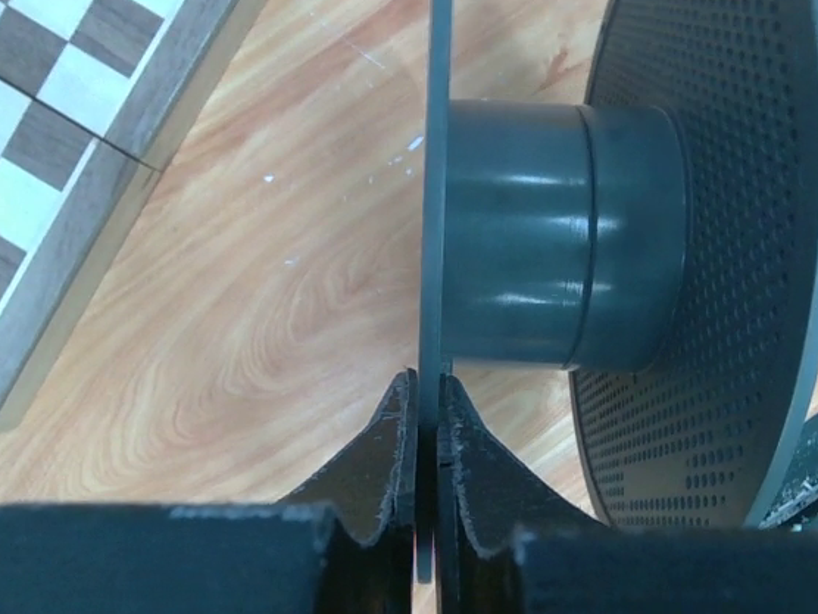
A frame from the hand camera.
### Work out how far the gripper fingertips are from the grey perforated reel. Use cm.
6.7

### camera to the chessboard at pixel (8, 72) distance pls
Use cm.
26.9

### In which direction and by how much should the end effector translate sideways to align with the chessboard? Use cm. Positive means right.
-18.1

